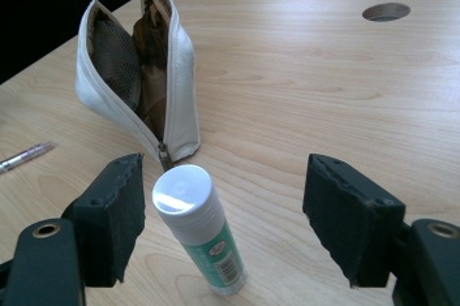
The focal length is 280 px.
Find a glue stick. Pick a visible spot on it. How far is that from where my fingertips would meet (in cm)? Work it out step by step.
Where the fingertips would meet: at (223, 172), depth ≈ 11.2 cm
Glue stick: at (185, 198), depth ≈ 11.1 cm
Forward = object depth − fingertip depth = 11.1 − 11.2 = -0.1 cm
Right of the fingertips ≈ -1.5 cm
Down from the fingertips ≈ 1.0 cm
Straight-line distance = √(forward² + right² + down²) = √((-0.1)² + (-1.5)² + 1.0²) = 1.8 cm
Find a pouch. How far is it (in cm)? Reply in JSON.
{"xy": [136, 68], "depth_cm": 30.2}
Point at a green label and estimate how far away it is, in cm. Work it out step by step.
Location: (214, 255)
Edges: (199, 269), (237, 248)
Span in pixels = √((237 − 199)² + (269 − 248)²) = 43 px
Actual span ≈ 2.2 cm
Depth = focal length × actual span / span in pixels = 280 × 2.2 / 43 = 14.3 cm
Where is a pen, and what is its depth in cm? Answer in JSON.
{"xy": [35, 151], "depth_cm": 32.7}
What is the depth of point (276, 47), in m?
0.354
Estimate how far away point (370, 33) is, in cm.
32.3
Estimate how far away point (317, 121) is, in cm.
25.1
